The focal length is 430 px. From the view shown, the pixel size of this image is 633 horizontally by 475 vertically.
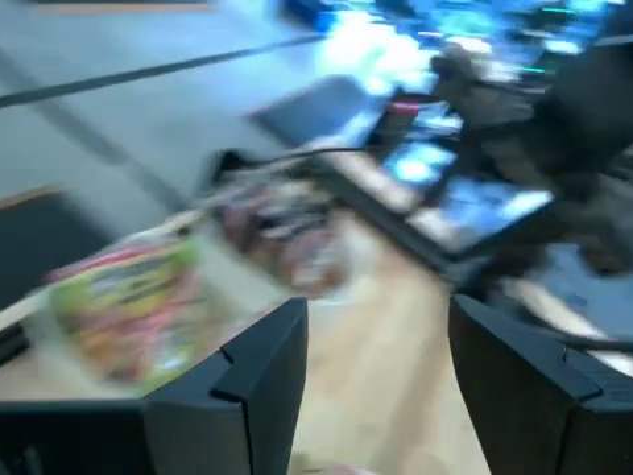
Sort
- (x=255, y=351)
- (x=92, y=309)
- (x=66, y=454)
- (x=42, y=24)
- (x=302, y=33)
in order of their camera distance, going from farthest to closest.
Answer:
(x=302, y=33), (x=42, y=24), (x=92, y=309), (x=255, y=351), (x=66, y=454)

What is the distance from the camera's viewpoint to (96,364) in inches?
14.54

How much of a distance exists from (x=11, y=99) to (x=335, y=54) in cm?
256.5

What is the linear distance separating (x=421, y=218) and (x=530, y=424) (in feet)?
2.48

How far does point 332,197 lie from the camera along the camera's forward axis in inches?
29.14

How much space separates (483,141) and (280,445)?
0.858ft

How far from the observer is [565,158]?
0.26 m

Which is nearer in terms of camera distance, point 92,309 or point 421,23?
point 92,309

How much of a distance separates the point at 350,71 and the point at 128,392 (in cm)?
357.3

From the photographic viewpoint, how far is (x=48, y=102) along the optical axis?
1.83m

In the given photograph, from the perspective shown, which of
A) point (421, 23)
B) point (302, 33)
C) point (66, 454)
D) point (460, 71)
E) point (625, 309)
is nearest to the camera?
point (66, 454)

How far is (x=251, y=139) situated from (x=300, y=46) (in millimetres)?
1564

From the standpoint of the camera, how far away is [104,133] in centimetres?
183.7

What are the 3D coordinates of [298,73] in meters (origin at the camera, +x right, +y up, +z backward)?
(-0.124, 1.180, -3.086)

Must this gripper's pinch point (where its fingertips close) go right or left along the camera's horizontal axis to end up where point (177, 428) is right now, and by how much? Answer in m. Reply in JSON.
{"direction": "left", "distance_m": 0.029}

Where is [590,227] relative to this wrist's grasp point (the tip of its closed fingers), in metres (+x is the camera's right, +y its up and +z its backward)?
(0.164, 0.027, -0.161)

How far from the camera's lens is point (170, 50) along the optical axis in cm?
254.3

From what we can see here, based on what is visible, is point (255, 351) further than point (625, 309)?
No

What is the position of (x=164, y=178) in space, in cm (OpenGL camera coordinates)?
(-62.6, 24.2, -179.6)

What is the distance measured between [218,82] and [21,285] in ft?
5.56

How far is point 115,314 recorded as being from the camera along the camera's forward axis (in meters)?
0.37

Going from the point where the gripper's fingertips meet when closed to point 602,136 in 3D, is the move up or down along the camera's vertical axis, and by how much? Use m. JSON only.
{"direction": "up", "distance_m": 0.080}

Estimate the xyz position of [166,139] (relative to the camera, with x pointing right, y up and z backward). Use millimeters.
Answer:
(-677, 447, -1977)

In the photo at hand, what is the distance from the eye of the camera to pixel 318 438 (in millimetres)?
436

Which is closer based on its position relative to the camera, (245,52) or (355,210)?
(355,210)

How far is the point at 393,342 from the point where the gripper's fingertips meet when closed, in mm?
489

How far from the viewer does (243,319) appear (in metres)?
0.43
